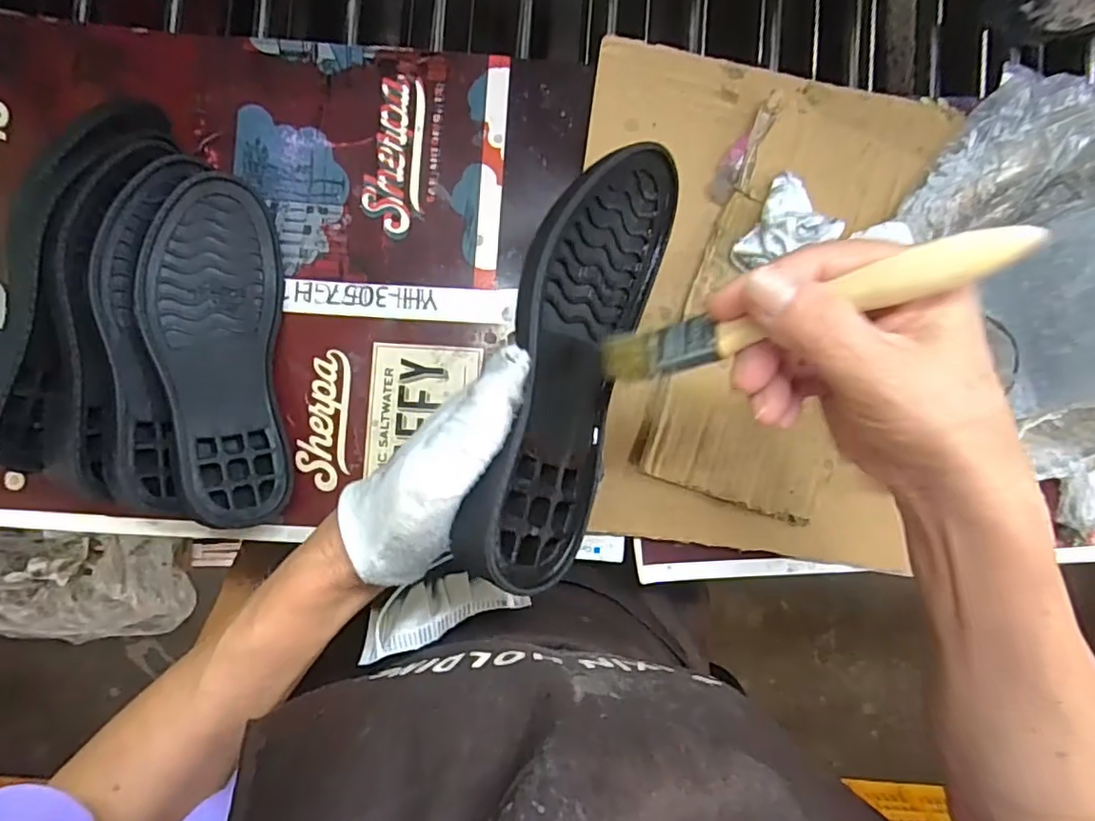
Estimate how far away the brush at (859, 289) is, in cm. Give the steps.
Edges: (602, 368), (1047, 235)
Real span across the view ≈ 16.7 cm
Span in pixels = √((1047 - 602)² + (368 - 235)²) = 464 px
Focal length ≈ 600 px
Distance = focal length × real span / span in pixels = 600 × 16.7 / 464 = 21.6 cm
